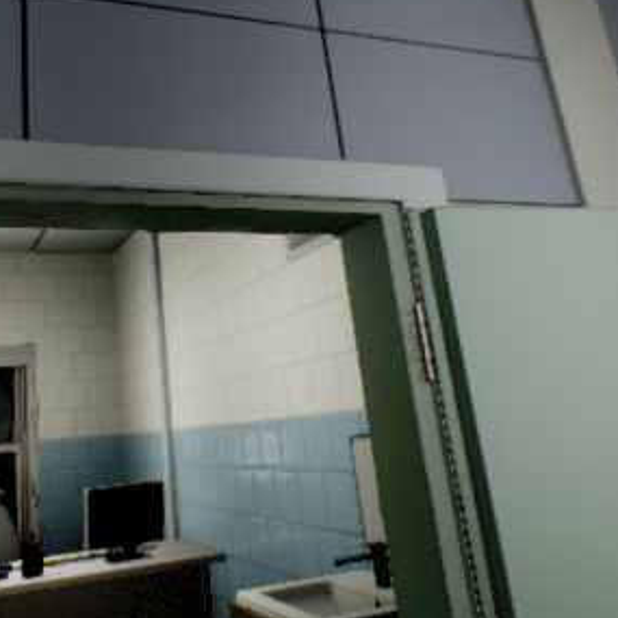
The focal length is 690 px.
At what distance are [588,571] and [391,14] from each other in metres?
1.49

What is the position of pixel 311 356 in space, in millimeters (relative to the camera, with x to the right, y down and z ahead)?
(-18, 206, 3443)

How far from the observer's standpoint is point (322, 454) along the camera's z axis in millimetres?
3396

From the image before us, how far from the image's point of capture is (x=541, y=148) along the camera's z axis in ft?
7.19

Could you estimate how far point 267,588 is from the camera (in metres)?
2.80

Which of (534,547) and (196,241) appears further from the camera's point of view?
(196,241)

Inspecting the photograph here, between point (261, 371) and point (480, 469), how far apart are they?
2.28 meters

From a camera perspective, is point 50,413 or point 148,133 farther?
point 50,413

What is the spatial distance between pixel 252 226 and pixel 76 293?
4.97 metres

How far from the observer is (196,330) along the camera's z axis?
472cm

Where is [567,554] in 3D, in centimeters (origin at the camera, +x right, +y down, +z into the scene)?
(54, 52, 175)

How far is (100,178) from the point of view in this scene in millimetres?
1437

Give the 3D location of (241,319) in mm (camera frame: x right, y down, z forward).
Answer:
(-417, 44, 4092)

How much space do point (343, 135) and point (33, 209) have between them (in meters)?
0.84

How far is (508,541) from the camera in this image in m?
1.69

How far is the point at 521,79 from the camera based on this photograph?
7.29 ft

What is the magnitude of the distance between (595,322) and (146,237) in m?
4.30

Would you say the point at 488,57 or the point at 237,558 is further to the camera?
the point at 237,558

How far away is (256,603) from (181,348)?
8.48 ft

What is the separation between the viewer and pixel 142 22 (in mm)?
1593

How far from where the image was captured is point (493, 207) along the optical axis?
6.13 ft

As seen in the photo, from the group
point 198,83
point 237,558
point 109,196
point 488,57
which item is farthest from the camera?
point 237,558

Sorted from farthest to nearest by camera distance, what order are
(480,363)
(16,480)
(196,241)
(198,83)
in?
(16,480) → (196,241) → (480,363) → (198,83)
